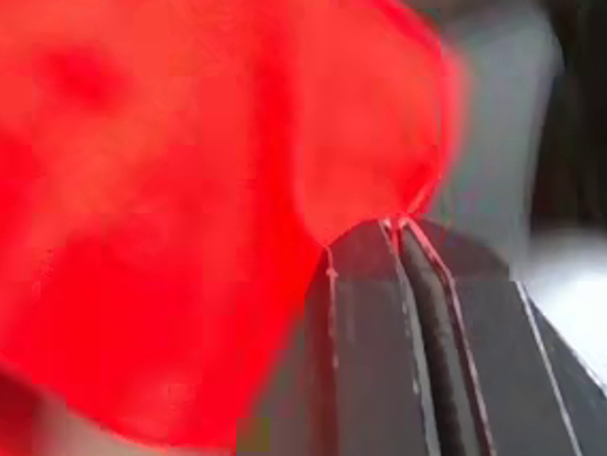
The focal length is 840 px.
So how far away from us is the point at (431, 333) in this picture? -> approx. 7.2cm
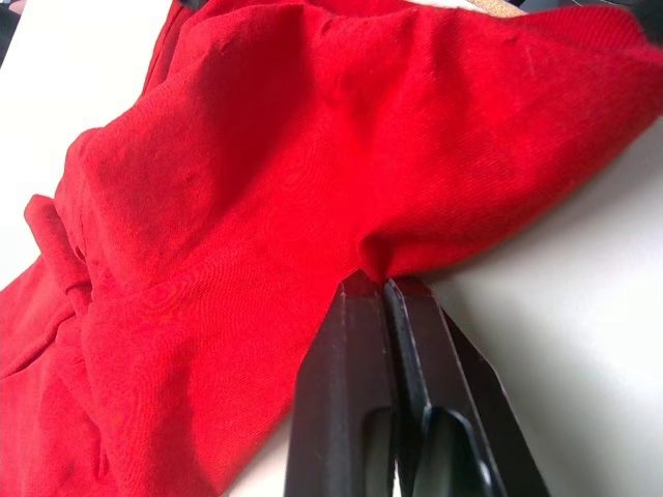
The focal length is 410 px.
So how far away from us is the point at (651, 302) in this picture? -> approx. 7.5cm
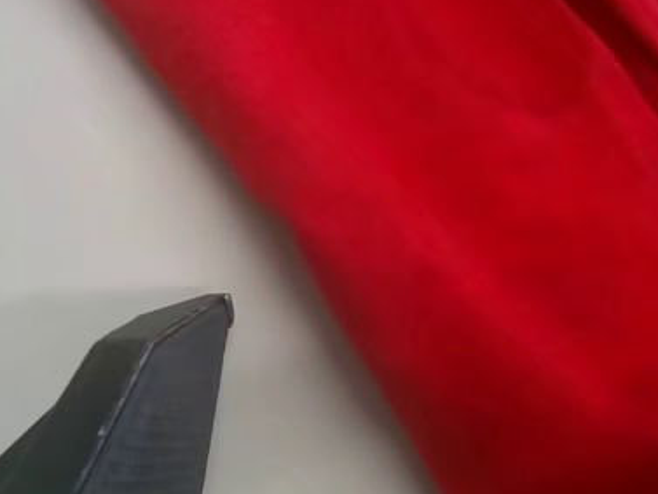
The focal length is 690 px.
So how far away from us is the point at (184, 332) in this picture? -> approx. 8.3cm
